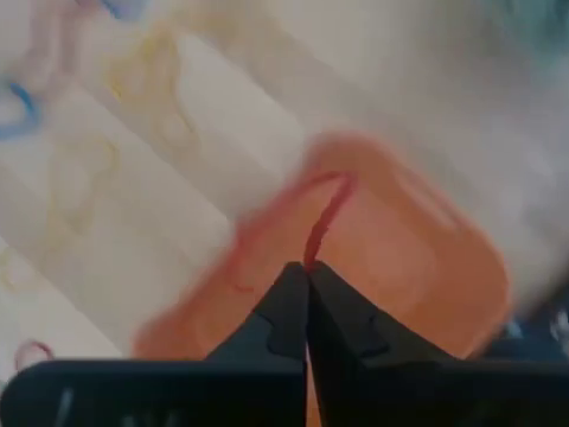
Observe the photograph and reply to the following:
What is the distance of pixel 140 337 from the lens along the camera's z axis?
0.307m

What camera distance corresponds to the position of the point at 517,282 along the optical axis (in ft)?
0.946

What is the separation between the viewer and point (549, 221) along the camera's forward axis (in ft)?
0.938

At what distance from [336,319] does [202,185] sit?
244 mm

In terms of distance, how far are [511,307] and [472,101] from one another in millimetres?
152

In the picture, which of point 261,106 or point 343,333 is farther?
point 261,106

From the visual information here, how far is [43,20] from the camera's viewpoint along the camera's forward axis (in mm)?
301

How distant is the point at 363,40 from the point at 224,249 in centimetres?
18.9

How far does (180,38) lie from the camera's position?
296 mm

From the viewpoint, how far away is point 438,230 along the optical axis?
28.9 cm

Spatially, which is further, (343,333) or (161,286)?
(161,286)

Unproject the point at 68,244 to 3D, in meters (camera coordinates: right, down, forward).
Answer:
(-0.178, 0.026, 0.308)

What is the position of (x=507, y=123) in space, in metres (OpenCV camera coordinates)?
(0.160, -0.065, 0.285)

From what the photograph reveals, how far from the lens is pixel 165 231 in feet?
0.992

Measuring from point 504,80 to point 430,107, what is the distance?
5.4 cm

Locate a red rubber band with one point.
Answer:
(323,220)

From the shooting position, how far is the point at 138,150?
301 millimetres
